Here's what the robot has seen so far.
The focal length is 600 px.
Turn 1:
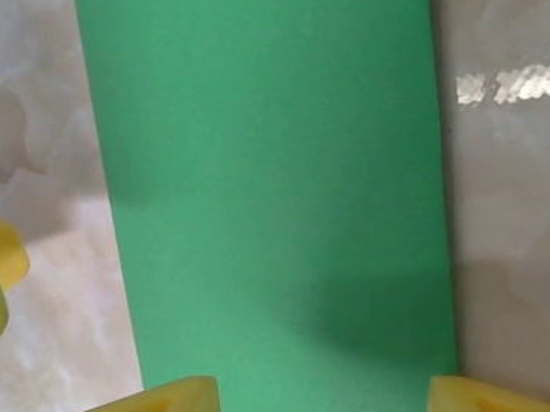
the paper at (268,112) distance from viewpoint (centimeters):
11
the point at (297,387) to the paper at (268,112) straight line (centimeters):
5
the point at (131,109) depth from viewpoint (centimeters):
14
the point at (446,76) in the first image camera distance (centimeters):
8
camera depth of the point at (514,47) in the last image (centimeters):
8
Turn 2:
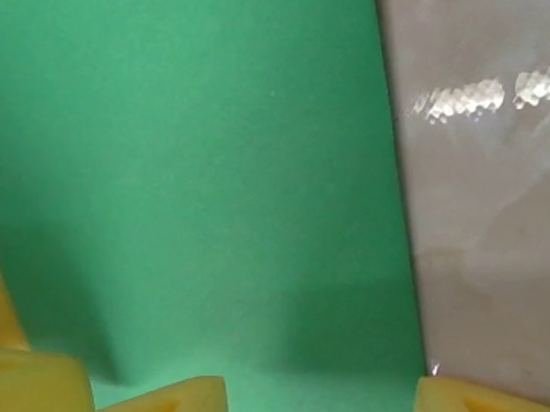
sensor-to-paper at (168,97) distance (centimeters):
11
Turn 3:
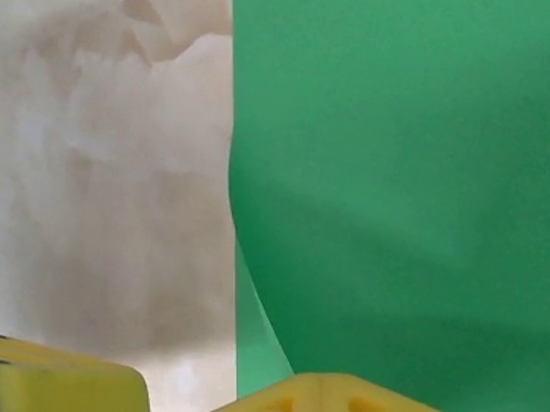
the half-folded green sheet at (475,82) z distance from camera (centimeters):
11
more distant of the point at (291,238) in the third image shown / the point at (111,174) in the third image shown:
point at (111,174) in the third image shown
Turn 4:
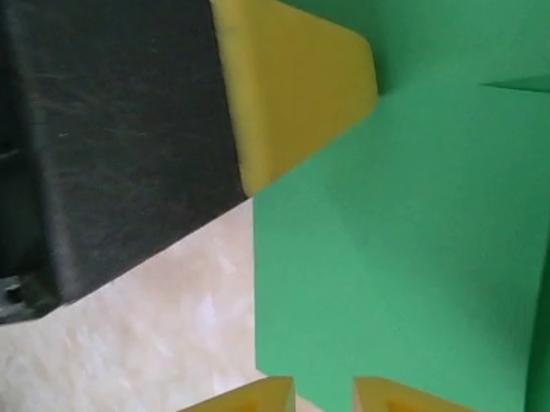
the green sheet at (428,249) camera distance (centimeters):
12
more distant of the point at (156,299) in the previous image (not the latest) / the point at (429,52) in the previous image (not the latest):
point at (156,299) in the previous image (not the latest)
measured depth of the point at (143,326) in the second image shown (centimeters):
12
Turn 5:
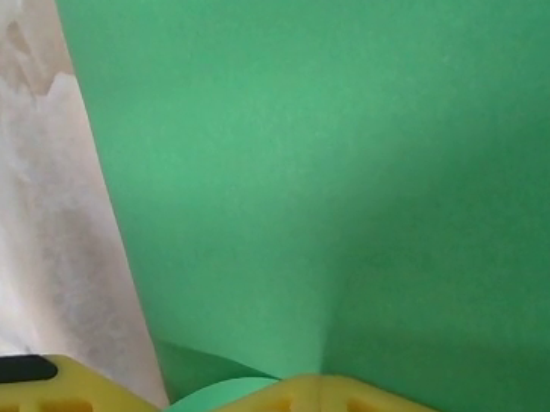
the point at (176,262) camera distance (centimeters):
12
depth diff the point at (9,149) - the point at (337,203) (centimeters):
10
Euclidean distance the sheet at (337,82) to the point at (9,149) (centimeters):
13
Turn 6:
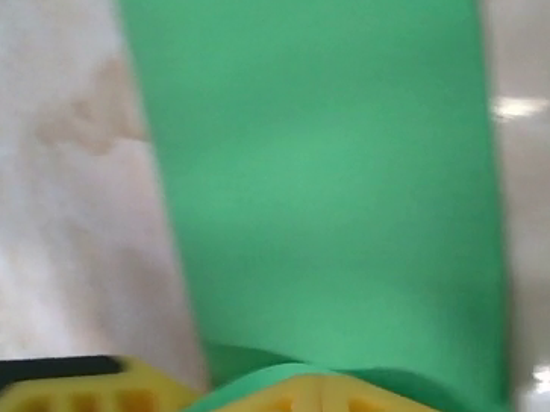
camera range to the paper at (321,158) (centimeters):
12
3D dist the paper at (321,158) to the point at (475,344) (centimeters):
5
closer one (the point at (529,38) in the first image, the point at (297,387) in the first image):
point at (529,38) in the first image
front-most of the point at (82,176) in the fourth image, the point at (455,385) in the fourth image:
point at (82,176) in the fourth image
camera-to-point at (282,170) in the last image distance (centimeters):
13
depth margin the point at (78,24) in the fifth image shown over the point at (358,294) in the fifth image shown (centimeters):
4
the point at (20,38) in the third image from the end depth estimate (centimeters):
8
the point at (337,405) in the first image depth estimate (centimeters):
11
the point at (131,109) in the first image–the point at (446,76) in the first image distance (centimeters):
8
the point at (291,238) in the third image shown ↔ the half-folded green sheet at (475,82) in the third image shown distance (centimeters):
5
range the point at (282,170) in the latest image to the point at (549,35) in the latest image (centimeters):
6
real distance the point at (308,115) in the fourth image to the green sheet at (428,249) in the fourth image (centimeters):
4
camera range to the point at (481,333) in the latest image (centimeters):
10
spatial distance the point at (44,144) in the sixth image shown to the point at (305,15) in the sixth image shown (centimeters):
14
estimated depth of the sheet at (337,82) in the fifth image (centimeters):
7
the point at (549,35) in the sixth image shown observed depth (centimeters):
8
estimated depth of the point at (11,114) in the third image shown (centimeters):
19
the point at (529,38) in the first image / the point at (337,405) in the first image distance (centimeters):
7
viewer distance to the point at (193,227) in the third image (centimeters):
15
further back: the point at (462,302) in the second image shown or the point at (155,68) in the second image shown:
point at (155,68) in the second image shown
